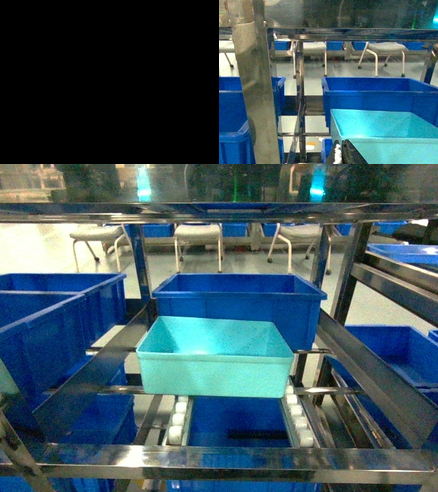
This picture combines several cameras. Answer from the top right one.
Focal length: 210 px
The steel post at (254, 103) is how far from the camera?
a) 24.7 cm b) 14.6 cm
a)

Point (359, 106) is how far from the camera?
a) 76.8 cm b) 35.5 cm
a)

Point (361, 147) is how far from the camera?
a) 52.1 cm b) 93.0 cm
a)

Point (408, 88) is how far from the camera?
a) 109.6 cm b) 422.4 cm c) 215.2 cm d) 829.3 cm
a)

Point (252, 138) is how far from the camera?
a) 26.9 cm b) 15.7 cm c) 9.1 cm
a)

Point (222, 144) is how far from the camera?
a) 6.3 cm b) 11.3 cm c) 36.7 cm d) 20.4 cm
c)

